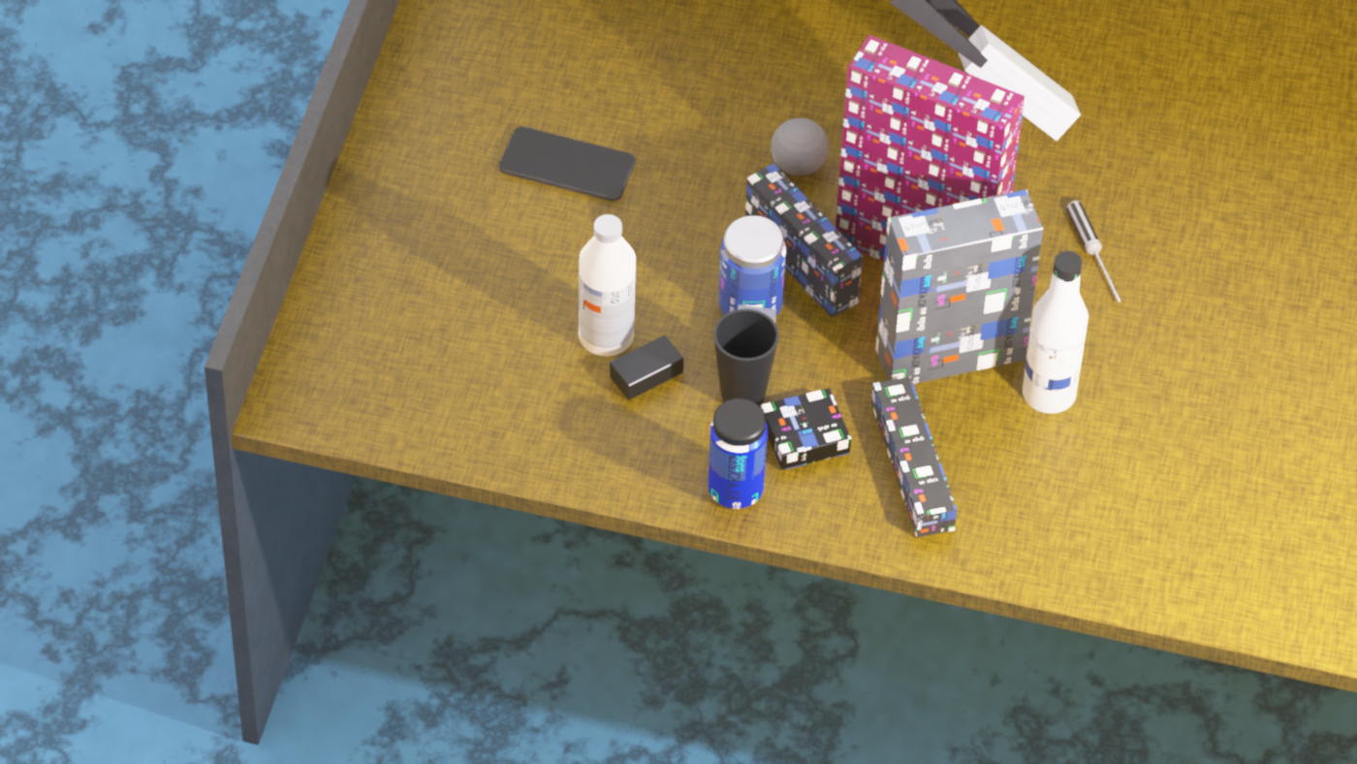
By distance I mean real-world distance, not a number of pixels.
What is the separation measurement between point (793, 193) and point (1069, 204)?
0.331 meters

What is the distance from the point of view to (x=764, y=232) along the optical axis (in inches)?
194.94

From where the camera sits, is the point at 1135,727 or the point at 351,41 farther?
the point at 1135,727

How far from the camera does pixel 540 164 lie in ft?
16.888

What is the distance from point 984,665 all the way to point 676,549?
415 mm

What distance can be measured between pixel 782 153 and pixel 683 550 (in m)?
0.679

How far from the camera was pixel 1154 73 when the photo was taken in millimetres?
5264

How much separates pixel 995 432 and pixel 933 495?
0.143 m

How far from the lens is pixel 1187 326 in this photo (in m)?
5.035

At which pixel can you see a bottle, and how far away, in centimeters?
(607, 290), 489.7 centimeters

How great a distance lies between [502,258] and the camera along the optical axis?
5.073m

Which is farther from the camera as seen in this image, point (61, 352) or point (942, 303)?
point (61, 352)

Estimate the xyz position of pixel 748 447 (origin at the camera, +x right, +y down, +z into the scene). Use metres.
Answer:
(0.075, 0.070, 4.780)

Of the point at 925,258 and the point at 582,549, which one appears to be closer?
the point at 925,258

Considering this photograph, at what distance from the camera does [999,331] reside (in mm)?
4943

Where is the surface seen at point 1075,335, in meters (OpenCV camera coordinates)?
(0.431, -0.050, 4.852)

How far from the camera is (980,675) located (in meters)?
5.486

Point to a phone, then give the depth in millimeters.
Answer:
[567, 163], 5149 millimeters

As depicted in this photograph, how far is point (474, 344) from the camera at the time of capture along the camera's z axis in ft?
16.395
